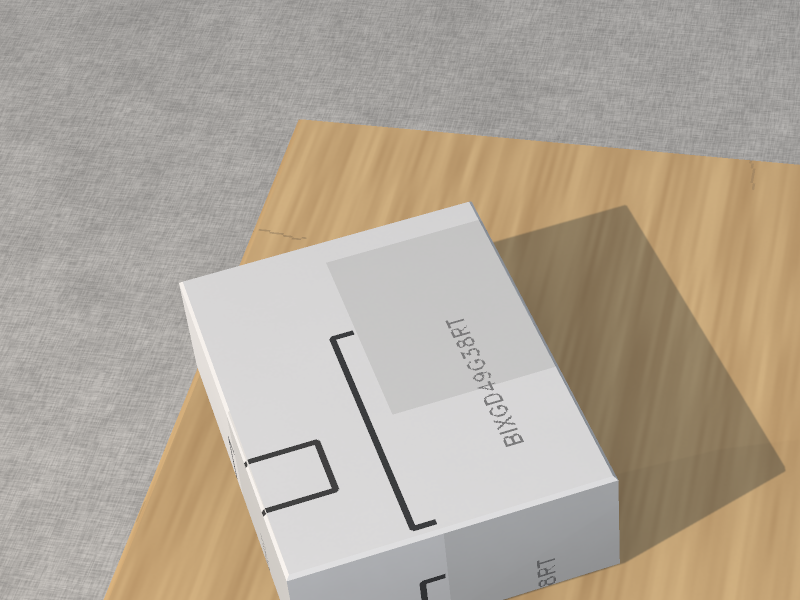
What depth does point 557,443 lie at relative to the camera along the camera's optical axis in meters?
0.443

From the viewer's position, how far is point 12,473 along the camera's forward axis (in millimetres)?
1700

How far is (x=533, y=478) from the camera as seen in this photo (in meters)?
0.437

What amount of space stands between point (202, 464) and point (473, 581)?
0.076 meters

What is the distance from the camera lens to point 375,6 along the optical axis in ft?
6.854

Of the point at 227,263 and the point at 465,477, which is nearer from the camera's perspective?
the point at 465,477

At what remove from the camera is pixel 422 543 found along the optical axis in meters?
0.430

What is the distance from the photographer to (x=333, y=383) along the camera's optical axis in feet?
1.510

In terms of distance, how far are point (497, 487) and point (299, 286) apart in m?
0.074

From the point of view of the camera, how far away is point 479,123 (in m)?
1.953

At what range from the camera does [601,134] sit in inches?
75.94

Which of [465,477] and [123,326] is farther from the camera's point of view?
[123,326]

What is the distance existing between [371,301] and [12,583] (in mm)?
1199

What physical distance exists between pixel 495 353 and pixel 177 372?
1.317 m

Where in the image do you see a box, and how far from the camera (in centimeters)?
(401,419), 45.1 centimeters

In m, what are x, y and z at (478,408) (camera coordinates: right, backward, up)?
(0.016, -0.452, -0.023)

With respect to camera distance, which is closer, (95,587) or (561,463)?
(561,463)

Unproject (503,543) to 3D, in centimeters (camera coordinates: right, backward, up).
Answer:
(2.1, -43.8, -4.9)
